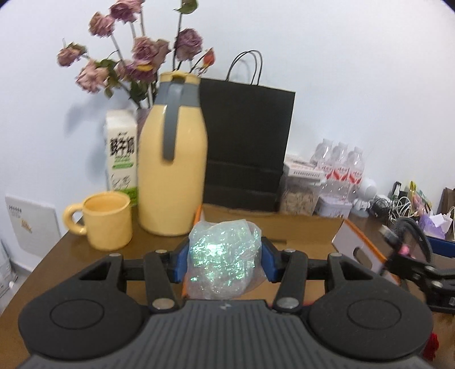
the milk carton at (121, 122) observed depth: 42 cm
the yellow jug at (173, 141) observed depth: 32 cm
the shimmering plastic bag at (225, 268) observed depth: 13 cm
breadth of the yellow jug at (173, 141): 13 cm
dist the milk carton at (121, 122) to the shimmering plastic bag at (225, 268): 42 cm
